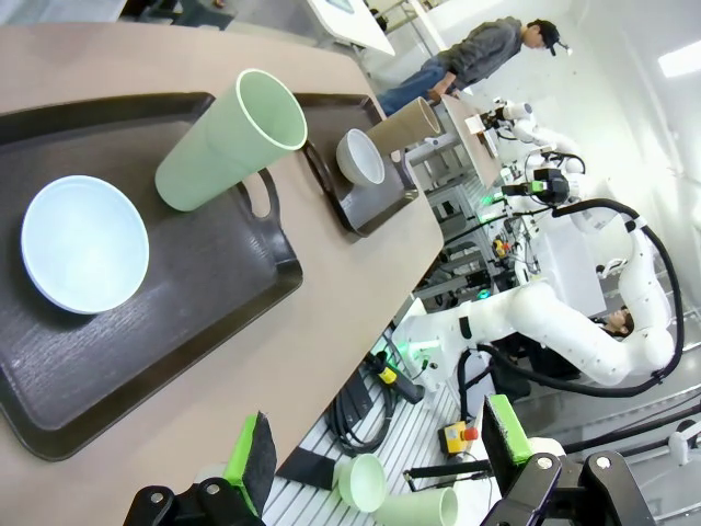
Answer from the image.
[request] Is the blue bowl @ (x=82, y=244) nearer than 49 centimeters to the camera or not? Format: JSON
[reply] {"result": true}
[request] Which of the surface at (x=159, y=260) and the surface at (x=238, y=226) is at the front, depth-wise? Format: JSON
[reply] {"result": "surface at (x=159, y=260)"}
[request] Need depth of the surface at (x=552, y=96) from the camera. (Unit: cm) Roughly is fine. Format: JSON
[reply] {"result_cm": 330}
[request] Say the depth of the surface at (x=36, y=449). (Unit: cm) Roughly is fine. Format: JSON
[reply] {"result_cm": 22}
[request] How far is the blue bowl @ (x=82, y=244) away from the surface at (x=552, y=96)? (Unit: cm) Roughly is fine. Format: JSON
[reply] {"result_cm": 414}
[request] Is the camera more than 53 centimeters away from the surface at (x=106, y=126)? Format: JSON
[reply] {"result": false}
